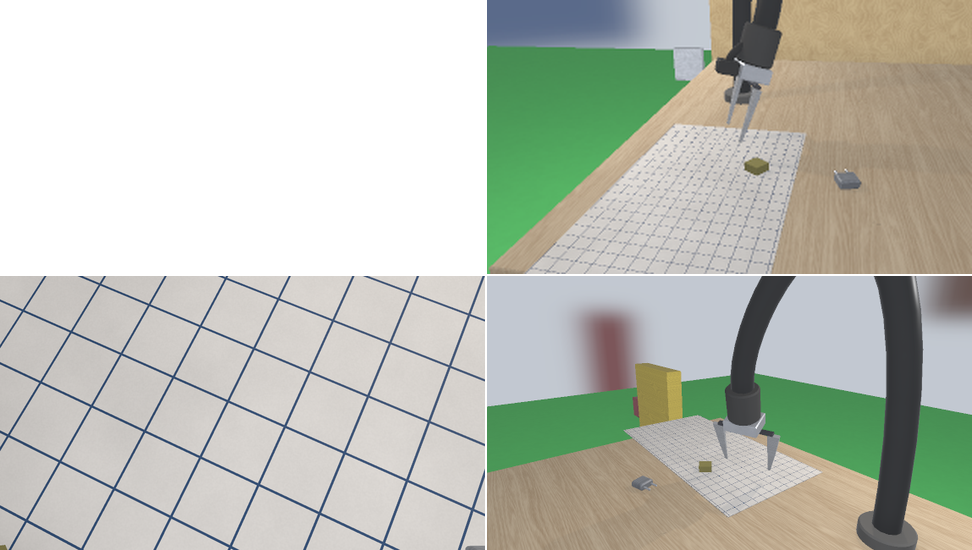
Question: Is point (342, 422) at less than 20 cm from the camera? Return JSON.
Answer: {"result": true}

Question: What's the range from the camera to point (179, 547) (centimeters)? Return JSON.
Answer: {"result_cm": 13.9}

Question: Roughly how far is point (290, 353) from point (446, 420) in the actual scene (centimeters)? Return JSON.
Answer: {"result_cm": 6.3}

Question: What's the depth to point (446, 420) (centimeters)? Return JSON.
Answer: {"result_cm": 14.5}

Question: Estimate the camera's range to point (45, 458). (in centimeters) Return JSON.
Answer: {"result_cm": 14.8}

Question: how far away is point (266, 535) from the camera in this shot
(in centimeters) Return JSON.
Answer: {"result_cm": 13.8}

Question: what depth is point (290, 353) at
(in centimeters) Return JSON.
Answer: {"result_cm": 15.4}

